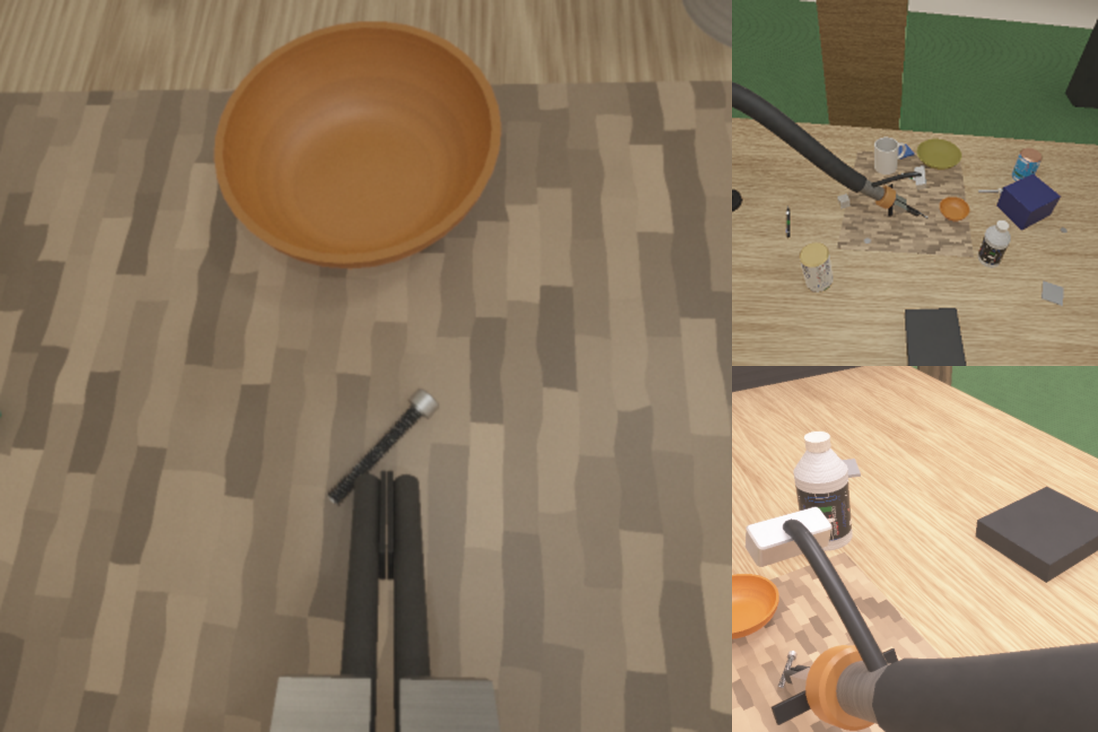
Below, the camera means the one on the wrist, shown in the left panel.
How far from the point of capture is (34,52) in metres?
0.229

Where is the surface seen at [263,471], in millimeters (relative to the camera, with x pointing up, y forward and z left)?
(-35, 162, 34)

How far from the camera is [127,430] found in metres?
0.172

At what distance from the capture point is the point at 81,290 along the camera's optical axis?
190mm

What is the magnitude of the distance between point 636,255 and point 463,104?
80mm

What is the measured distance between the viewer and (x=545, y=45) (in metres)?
0.195

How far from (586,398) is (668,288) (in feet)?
0.158

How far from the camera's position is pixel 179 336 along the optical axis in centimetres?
17.9

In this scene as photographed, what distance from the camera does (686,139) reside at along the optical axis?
6.91 inches

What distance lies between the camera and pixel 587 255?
0.551 ft

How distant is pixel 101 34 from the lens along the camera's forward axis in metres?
0.227

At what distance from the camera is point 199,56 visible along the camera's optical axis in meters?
0.216

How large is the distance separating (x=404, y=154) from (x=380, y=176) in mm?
13

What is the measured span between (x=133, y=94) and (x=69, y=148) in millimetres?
36

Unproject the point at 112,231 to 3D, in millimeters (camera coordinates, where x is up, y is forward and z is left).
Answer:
(53, 196, 100)

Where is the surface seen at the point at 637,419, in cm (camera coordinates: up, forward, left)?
(-1.7, 15.1, -8.6)
